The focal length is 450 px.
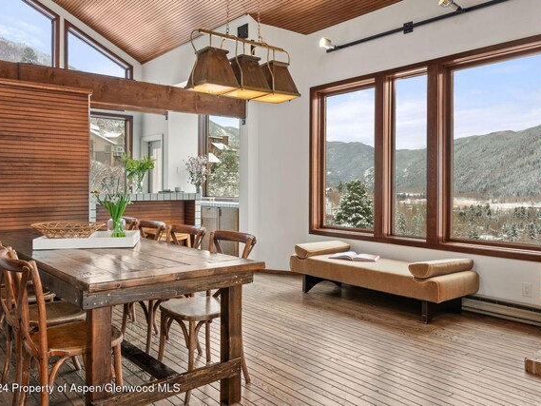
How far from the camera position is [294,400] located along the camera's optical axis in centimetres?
259

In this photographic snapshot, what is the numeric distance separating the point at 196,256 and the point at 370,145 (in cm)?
351

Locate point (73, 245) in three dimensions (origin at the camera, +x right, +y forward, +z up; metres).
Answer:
(-1.33, 3.07, -0.29)

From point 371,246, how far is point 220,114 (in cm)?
302

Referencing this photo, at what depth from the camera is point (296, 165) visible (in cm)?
634

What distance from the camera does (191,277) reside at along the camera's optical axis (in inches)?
92.0

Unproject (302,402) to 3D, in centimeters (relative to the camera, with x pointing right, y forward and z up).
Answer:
(18, 257, -114)

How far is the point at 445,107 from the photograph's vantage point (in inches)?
190

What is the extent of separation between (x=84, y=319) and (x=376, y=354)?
2.06m

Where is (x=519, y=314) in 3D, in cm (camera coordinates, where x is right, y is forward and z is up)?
(230, 414, -103)

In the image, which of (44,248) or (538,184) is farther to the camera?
(538,184)

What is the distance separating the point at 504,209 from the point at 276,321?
8.18ft

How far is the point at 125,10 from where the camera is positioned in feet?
23.5

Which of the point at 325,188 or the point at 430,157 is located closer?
the point at 430,157

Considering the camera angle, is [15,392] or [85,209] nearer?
[15,392]

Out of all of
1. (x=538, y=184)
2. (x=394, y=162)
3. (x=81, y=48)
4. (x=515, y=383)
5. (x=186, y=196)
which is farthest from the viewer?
(x=81, y=48)

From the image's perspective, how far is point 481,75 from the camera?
461 cm

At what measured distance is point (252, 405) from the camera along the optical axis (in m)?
2.55

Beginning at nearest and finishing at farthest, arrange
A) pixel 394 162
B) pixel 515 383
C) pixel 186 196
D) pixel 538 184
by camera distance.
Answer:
1. pixel 515 383
2. pixel 538 184
3. pixel 394 162
4. pixel 186 196

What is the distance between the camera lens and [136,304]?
4.91 meters

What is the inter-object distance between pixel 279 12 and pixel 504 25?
2812mm

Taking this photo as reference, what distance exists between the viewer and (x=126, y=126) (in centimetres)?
928

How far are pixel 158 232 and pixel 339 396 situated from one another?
2.05 metres
